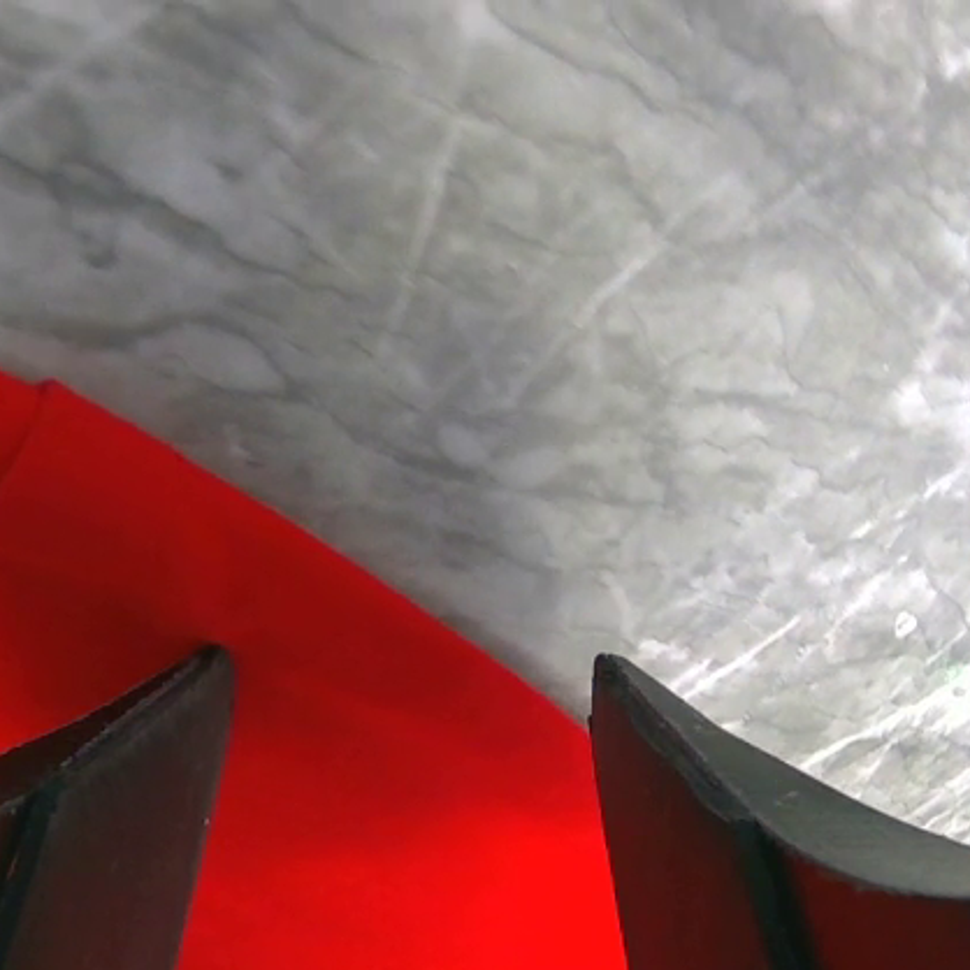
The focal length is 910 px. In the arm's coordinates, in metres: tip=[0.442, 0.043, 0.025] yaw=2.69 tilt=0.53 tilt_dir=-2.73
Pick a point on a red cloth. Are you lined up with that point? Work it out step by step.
Red cloth: pixel (404, 934)
Where the gripper would land: (384, 637)
Error right in the picture: about 0.004 m
Error up in the picture: about -0.078 m
Picture right, in the arm's axes = (cos(yaw), sin(yaw)) = (cos(2.69), sin(2.69)) = (-0.900, 0.436)
Picture up, in the arm's axes = (-sin(yaw), cos(yaw)) = (-0.436, -0.900)
Move = error right * picture right + error up * picture up = 0.004 * (-0.900, 0.436) + (-0.078) * (-0.436, -0.900) = (0.030, 0.072) m
Goal = tip + move = (0.442, 0.043) + (0.030, 0.072) = (0.472, 0.115) m
Length of the move = sqrt(0.030^2 + 0.072^2) = 0.078 m
Lined up (within 0.02 m)? 0.078 >= 0.02, so no
